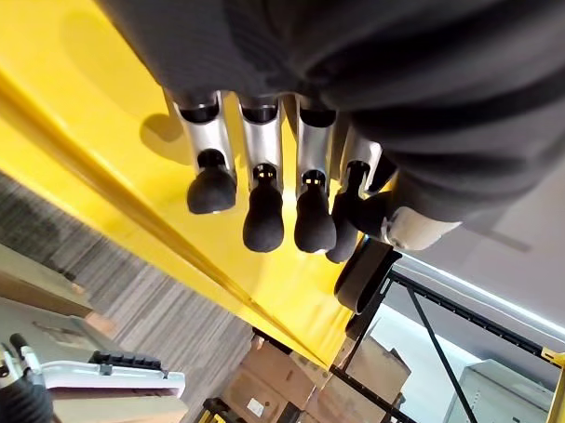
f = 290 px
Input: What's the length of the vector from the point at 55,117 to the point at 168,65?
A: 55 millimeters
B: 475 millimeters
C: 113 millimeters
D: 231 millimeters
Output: A: 55 millimeters
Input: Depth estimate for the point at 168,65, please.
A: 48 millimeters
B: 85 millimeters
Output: B: 85 millimeters
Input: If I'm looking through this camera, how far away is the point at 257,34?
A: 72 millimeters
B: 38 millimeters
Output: A: 72 millimeters
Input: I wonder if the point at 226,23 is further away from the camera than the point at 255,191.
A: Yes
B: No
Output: B: No
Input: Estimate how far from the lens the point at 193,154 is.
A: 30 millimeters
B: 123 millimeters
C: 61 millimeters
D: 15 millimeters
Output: B: 123 millimeters
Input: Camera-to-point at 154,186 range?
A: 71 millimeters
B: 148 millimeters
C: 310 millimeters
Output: B: 148 millimeters
